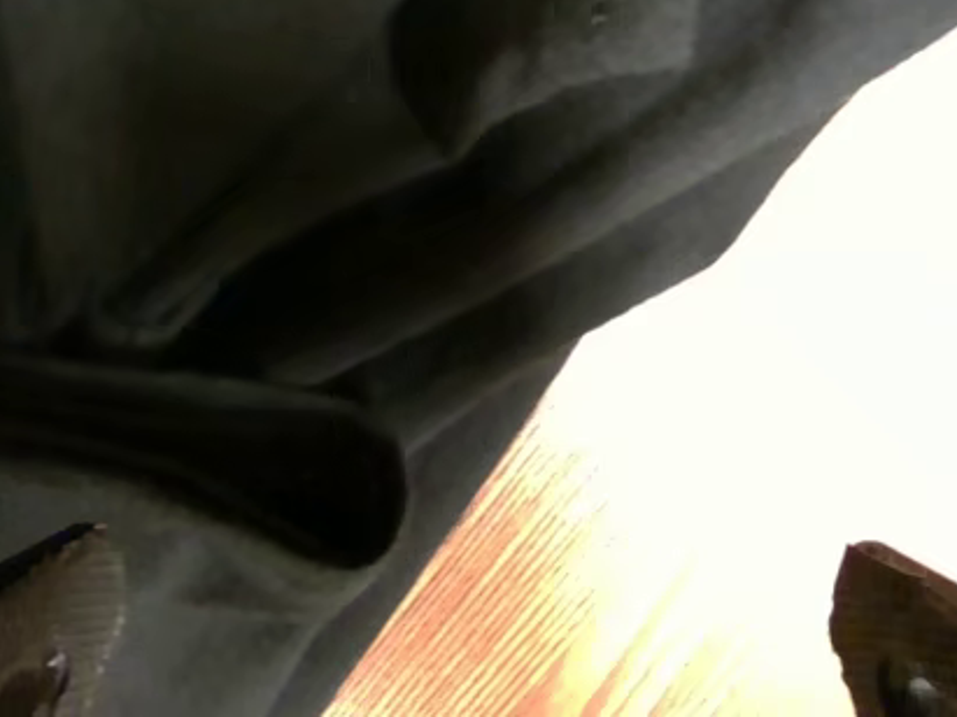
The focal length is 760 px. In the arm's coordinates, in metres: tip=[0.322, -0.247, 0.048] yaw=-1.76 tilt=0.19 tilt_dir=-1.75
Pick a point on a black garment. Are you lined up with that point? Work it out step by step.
Black garment: at (192, 138)
Going straight down, the gripper lands at: (438, 419)
Gap right in the image ~ -0.031 m
Gap up in the image ~ 0.047 m
Image right, in the arm's axes = (cos(yaw), sin(yaw)) = (cos(-1.76), sin(-1.76)) = (-0.188, -0.982)
Image up, in the arm's axes = (-sin(yaw), cos(yaw)) = (0.982, -0.188)
Move = gap right * image right + gap up * image up = -0.031 * (-0.188, -0.982) + 0.047 * (0.982, -0.188) = (0.052, 0.022) m
Goal = tip + move = (0.322, -0.247) + (0.052, 0.022) = (0.374, -0.225) m
Distance to move = sqrt(0.052**2 + 0.022**2) = 0.056 m
Lined up (within 0.02 m)? 0.056 >= 0.02, so no
